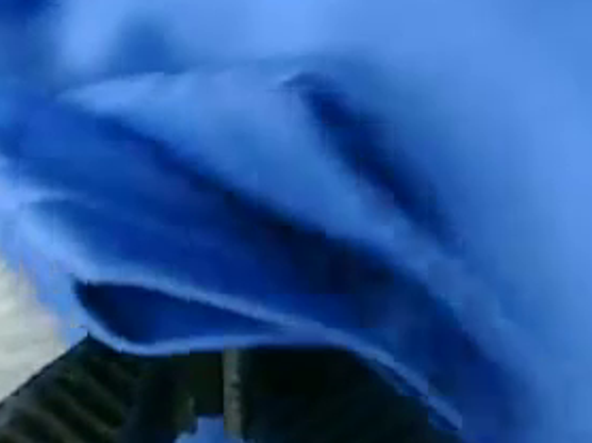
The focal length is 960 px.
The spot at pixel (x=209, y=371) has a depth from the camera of 0.126 m.
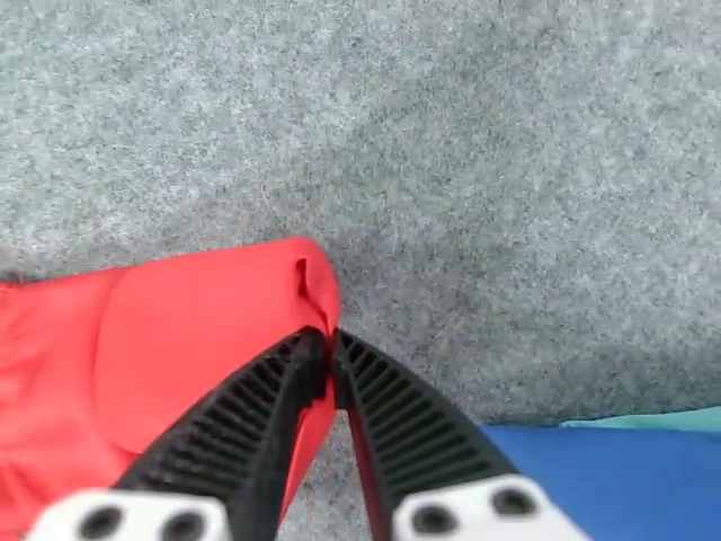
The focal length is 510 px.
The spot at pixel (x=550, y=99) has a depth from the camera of 0.202 m.
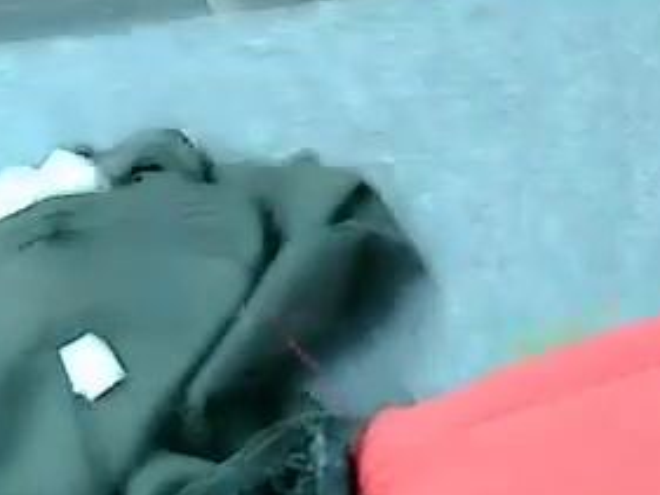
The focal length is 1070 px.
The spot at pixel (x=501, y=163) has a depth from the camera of 0.419 m.
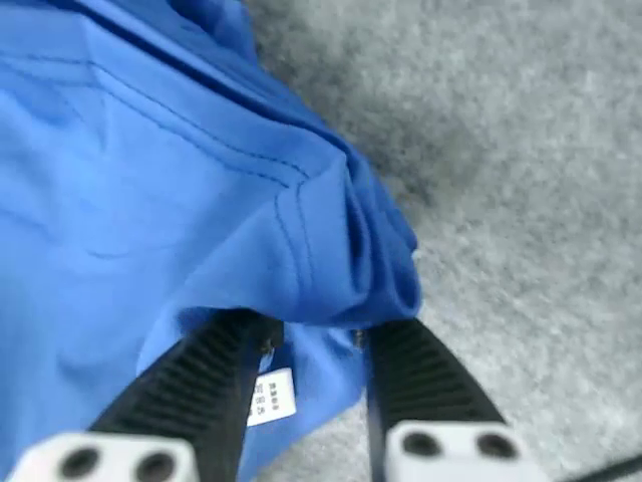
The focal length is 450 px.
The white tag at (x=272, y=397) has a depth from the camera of 0.152 m.
